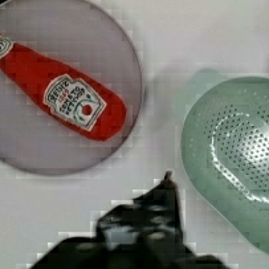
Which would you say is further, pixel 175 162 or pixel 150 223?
pixel 175 162

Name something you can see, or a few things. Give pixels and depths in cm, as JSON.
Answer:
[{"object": "ketchup bottle", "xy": [52, 91], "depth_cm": 52.1}]

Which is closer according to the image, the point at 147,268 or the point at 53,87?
the point at 147,268

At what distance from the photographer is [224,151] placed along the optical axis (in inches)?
21.31

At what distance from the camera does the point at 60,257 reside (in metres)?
0.10

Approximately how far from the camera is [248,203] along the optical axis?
0.54 meters

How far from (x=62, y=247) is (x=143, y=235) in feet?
0.07

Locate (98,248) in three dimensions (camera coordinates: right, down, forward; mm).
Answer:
(-9, 29, 105)

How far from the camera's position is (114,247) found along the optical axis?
11.4 cm

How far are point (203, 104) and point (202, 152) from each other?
0.07m

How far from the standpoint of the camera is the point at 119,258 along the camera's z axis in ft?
0.36

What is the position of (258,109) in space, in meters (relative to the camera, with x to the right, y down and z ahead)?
(0.162, -0.033, 0.524)

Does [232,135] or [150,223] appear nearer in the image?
[150,223]

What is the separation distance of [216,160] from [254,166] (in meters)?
0.05

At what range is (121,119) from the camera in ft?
1.75

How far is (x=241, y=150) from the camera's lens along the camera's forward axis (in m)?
0.54

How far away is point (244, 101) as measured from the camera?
1.717 ft

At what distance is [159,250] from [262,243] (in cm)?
44.5
